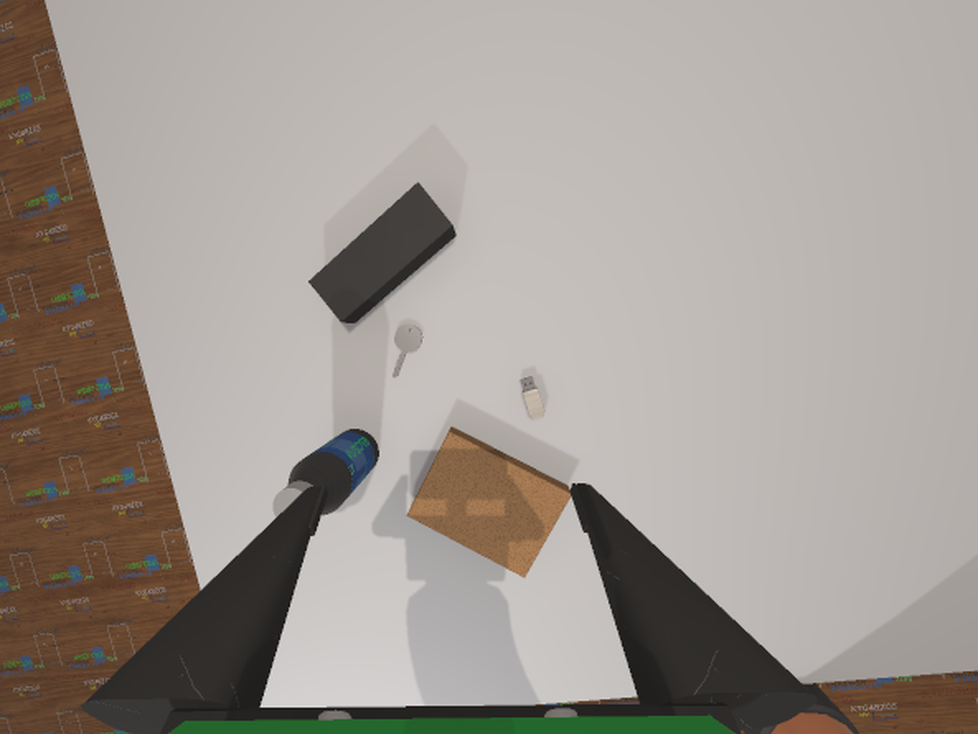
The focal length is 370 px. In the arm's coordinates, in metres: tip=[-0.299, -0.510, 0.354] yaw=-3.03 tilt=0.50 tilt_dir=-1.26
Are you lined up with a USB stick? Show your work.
USB stick: pixel (531, 398)
Spot straight below the gripper: (477, 381)
Error right in the image: about 0.054 m
Error up in the image: about -0.015 m
Image right, in the arm's axes = (cos(yaw), sin(yaw)) = (cos(-3.03), sin(-3.03)) = (-0.994, -0.111)
Image up, in the arm's axes = (-sin(yaw), cos(yaw)) = (0.111, -0.994)
Move = error right * image right + error up * image up = 0.054 * (-0.994, -0.111) + (-0.015) * (0.111, -0.994) = (-0.055, 0.009) m
Target = tip + move = (-0.299, -0.510) + (-0.055, 0.009) = (-0.354, -0.501) m
Length of the move = sqrt((-0.055)^2 + 0.009^2) = 0.056 m
Lined up (within 0.02 m)? 0.056 >= 0.02, so no
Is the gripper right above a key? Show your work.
Key: pixel (406, 343)
Spot straight below the gripper: (477, 381)
Error right in the image: about -0.070 m
Error up in the image: about 0.038 m
Image right, in the arm's axes = (cos(yaw), sin(yaw)) = (cos(-3.03), sin(-3.03)) = (-0.994, -0.111)
Image up, in the arm's axes = (-sin(yaw), cos(yaw)) = (0.111, -0.994)
Move = error right * image right + error up * image up = -0.070 * (-0.994, -0.111) + 0.038 * (0.111, -0.994) = (0.074, -0.030) m
Target = tip + move = (-0.299, -0.510) + (0.074, -0.030) = (-0.225, -0.540) m
Length of the move = sqrt(0.074^2 + (-0.030)^2) = 0.080 m
Lined up (within 0.02 m)? 0.080 >= 0.02, so no
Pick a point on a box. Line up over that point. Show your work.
Box: pixel (489, 502)
Spot straight below the gripper: (477, 381)
Error right in the image: about 0.012 m
Error up in the image: about -0.116 m
Image right, in the arm's axes = (cos(yaw), sin(yaw)) = (cos(-3.03), sin(-3.03)) = (-0.994, -0.111)
Image up, in the arm's axes = (-sin(yaw), cos(yaw)) = (0.111, -0.994)
Move = error right * image right + error up * image up = 0.012 * (-0.994, -0.111) + (-0.116) * (0.111, -0.994) = (-0.025, 0.114) m
Target = tip + move = (-0.299, -0.510) + (-0.025, 0.114) = (-0.324, -0.396) m
Length of the move = sqrt((-0.025)^2 + 0.114^2) = 0.117 m
Already lined up (within 0.02 m)? 0.117 >= 0.02, so no
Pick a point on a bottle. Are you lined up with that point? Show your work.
Bottle: pixel (332, 470)
Spot straight below the gripper: (477, 381)
Error right in the image: about -0.112 m
Error up in the image: about -0.061 m
Image right, in the arm's axes = (cos(yaw), sin(yaw)) = (cos(-3.03), sin(-3.03)) = (-0.994, -0.111)
Image up, in the arm's axes = (-sin(yaw), cos(yaw)) = (0.111, -0.994)
Move = error right * image right + error up * image up = -0.112 * (-0.994, -0.111) + (-0.061) * (0.111, -0.994) = (0.105, 0.073) m
Target = tip + move = (-0.299, -0.510) + (0.105, 0.073) = (-0.194, -0.437) m
Length of the move = sqrt(0.105^2 + 0.073^2) = 0.128 m
Lined up (within 0.02 m)? 0.128 >= 0.02, so no
